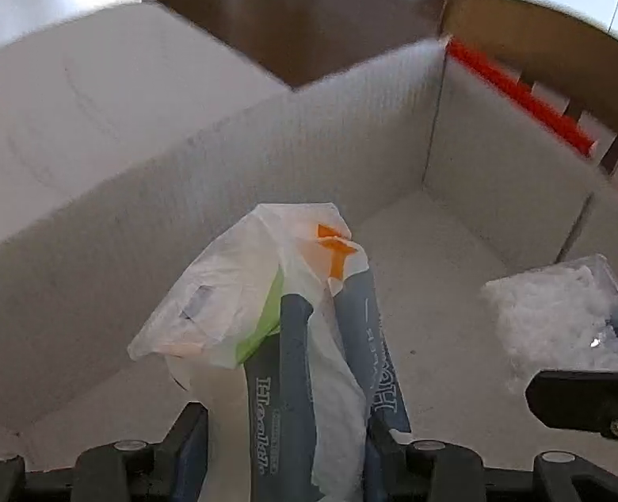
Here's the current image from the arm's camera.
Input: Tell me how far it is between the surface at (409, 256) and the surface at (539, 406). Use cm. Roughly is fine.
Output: 17 centimetres.
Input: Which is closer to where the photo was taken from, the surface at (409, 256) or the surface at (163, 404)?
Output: The surface at (163, 404).
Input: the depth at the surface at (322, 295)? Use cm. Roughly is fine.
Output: 14 centimetres.
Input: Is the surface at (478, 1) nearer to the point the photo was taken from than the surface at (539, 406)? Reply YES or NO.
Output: NO.
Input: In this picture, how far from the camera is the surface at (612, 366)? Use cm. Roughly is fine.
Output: 17 centimetres.
